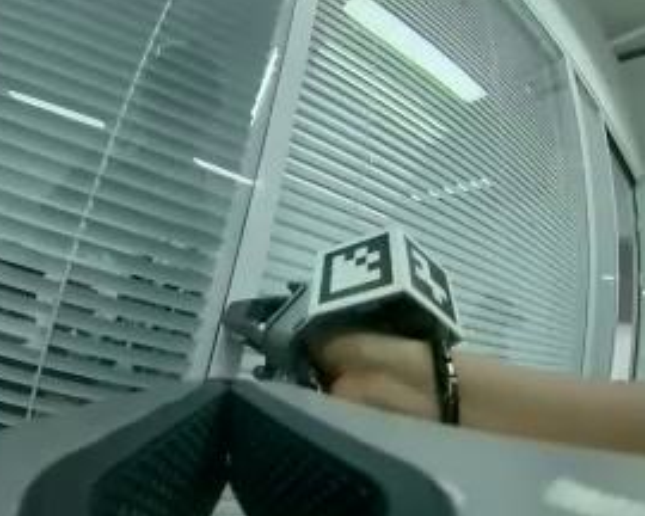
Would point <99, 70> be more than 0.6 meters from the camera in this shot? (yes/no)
No
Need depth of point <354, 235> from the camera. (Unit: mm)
It's roughly 485 millimeters from the lens.
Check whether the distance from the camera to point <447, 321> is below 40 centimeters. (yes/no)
Yes
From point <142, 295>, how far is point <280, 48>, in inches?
They're about 13.8 inches apart.
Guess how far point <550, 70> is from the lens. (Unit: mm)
That's 1058 millimeters.
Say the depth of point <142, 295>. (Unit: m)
About 0.319 meters.
